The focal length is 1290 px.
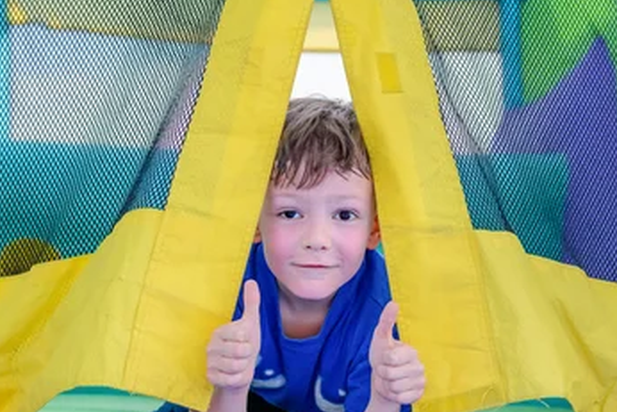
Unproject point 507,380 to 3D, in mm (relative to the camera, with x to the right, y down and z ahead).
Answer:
(199, 175, 1285)

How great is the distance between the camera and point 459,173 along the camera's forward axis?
1.36 metres

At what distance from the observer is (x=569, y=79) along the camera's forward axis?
1397mm

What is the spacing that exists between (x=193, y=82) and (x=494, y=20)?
1.10 ft

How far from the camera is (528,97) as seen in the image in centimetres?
139

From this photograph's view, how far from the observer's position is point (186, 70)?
1.33 meters

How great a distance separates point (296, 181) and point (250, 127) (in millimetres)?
73

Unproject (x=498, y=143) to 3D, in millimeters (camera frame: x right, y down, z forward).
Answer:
(203, -67, 1377)

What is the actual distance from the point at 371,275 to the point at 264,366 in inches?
6.1

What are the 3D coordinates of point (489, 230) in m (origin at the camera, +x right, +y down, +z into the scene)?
(0.19, 0.03, 1.37)

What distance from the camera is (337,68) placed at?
3626 mm

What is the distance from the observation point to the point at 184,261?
1267 mm

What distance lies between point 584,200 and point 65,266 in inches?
22.0

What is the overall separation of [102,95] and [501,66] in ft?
1.39

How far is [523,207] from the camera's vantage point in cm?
139

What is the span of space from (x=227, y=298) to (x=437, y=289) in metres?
0.22

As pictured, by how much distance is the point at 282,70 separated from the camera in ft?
4.21

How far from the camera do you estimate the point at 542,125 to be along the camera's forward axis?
1.39m
